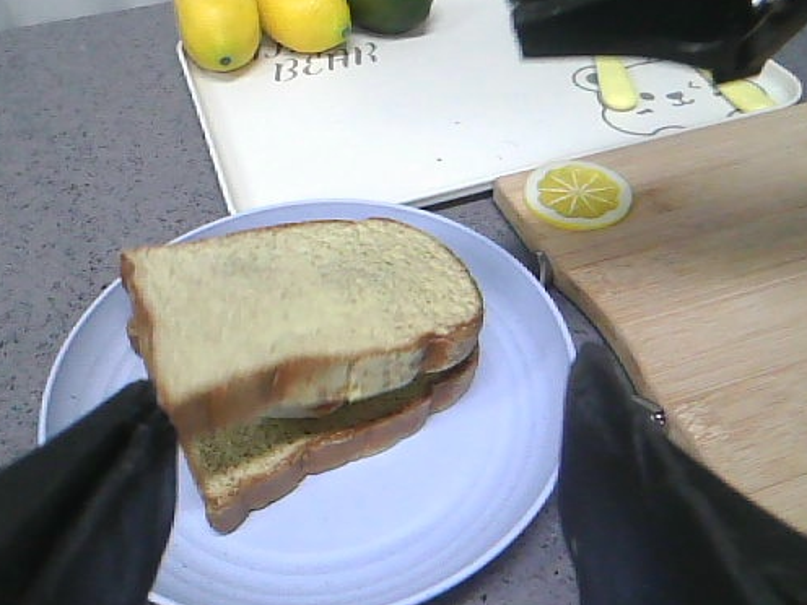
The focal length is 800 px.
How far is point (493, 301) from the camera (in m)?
0.386
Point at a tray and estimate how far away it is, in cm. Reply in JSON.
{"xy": [417, 117], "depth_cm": 53.1}
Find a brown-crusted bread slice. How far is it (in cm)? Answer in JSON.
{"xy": [282, 317], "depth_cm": 32.2}
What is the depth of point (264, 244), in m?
0.362
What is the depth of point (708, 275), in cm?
39.0
